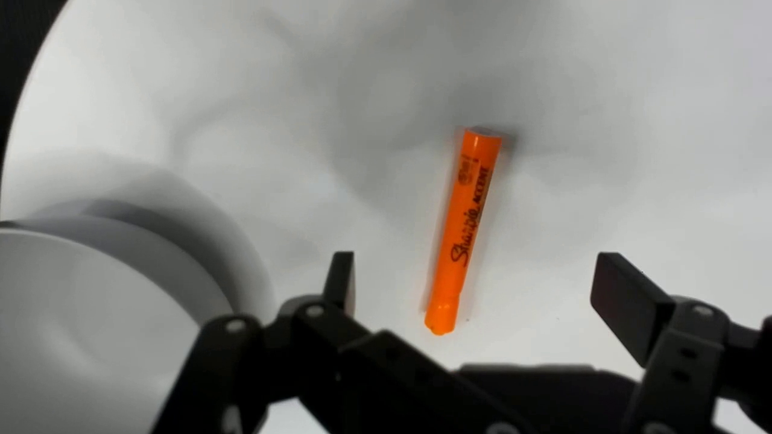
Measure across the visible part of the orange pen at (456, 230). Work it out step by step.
Physical size ≈ 1.7 cm
Opposite edges: (444, 227), (475, 235)
Apparent size = √((475 − 444)² + (235 − 227)²) = 32 px
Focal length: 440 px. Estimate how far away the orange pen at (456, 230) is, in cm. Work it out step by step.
Distance from the camera = focal length × physical size ÷ apparent size = 440 × 1.7 ÷ 32 = 23.4 cm
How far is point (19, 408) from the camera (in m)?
0.255
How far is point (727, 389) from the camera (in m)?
0.114
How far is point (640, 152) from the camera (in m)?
0.227
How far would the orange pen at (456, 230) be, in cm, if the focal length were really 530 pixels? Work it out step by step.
Distance from the camera = focal length × physical size ÷ apparent size = 530 × 1.7 ÷ 32 = 28.2 cm
